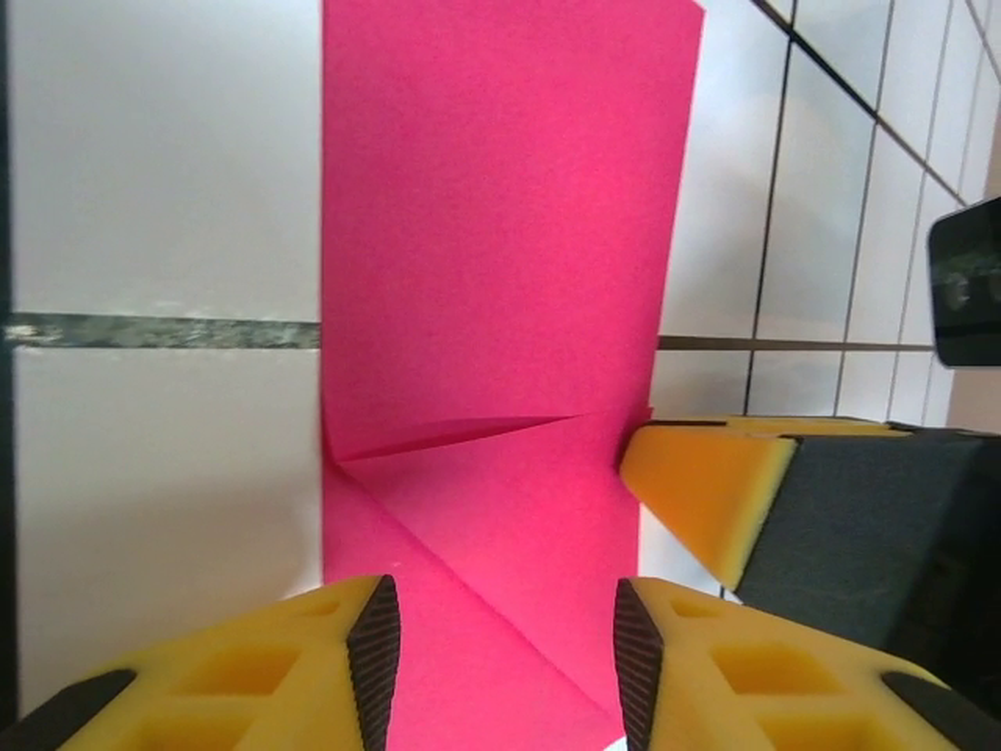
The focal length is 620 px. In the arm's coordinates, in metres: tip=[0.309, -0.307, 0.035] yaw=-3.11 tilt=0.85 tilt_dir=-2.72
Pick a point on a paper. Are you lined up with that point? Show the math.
Paper: pixel (505, 136)
Spot straight below the gripper: (401, 551)
Offset right in the picture ≈ 0.025 m
Offset up in the picture ≈ 0.075 m
Picture right, in the arm's axes = (cos(yaw), sin(yaw)) = (cos(-3.11), sin(-3.11)) = (-1.000, -0.032)
Picture up, in the arm's axes = (-sin(yaw), cos(yaw)) = (0.032, -1.000)
Move = offset right × picture right + offset up × picture up = 0.025 × (-1.000, -0.032) + 0.075 × (0.032, -1.000) = (-0.023, -0.076) m
New position = tip + move = (0.309, -0.307) + (-0.023, -0.076) = (0.286, -0.383) m
Distance to move = √((-0.023)² + (-0.076)²) = 0.079 m
Lined up (within 0.02 m)? 0.079 ≥ 0.02, so no
